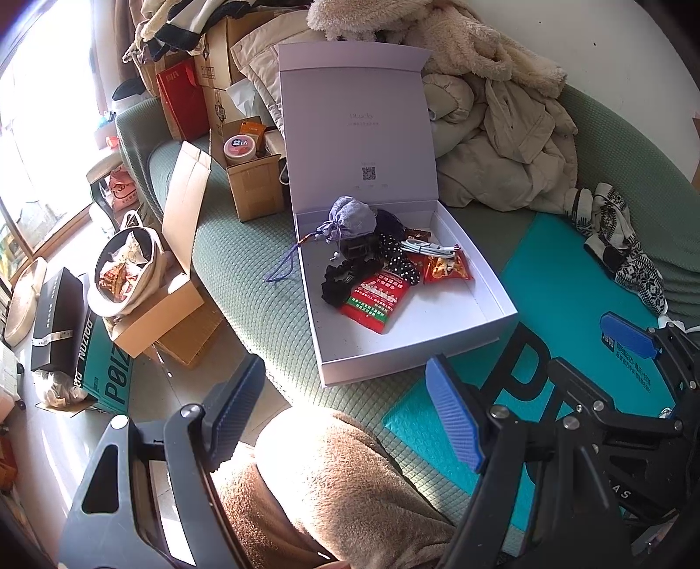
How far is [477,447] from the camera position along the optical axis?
61 millimetres

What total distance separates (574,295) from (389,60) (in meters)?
0.502

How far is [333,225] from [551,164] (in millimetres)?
522

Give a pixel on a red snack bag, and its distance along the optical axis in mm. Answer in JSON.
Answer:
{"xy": [446, 267], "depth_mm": 339}

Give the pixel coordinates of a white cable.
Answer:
(426, 248)

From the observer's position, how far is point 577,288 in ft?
1.184

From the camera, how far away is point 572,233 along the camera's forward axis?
0.463 metres

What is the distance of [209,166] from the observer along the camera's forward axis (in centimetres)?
41.5

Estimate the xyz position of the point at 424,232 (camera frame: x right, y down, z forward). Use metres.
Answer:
(0.124, -0.080, 0.409)

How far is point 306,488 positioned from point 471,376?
216 millimetres

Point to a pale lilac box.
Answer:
(477, 324)

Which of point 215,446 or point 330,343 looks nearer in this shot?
point 215,446

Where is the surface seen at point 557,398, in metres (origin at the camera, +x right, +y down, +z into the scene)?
(0.278, 0.152, 0.248)

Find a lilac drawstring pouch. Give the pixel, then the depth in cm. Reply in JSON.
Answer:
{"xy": [352, 221], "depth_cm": 33.7}

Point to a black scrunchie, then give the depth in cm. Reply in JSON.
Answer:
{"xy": [339, 284], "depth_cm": 34.3}

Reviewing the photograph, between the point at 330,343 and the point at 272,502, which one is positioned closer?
the point at 272,502

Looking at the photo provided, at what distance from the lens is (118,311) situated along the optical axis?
1.293 feet

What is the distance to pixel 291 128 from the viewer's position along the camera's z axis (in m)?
0.331

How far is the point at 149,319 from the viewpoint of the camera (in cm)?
47.0

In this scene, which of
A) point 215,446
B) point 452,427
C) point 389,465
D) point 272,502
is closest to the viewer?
point 215,446

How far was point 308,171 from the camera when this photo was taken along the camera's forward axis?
0.353m

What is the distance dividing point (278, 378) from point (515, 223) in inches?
20.94
